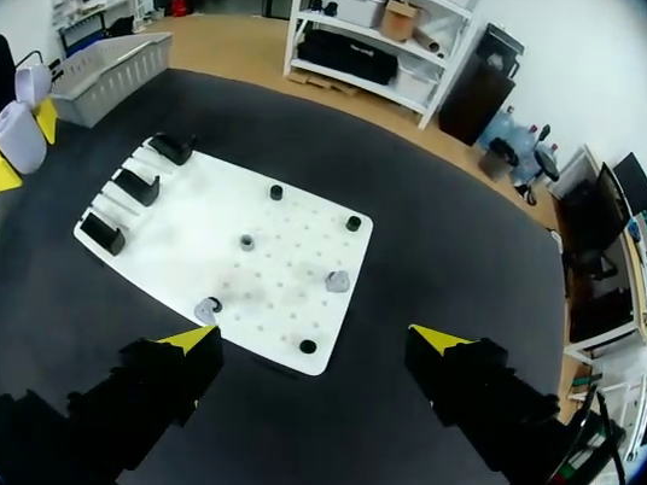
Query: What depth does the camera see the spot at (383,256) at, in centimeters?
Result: 24.6
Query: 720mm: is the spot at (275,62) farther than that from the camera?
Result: yes
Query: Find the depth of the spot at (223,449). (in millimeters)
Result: 140
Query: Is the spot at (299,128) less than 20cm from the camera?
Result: no
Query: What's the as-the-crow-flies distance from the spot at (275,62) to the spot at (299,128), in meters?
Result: 2.048
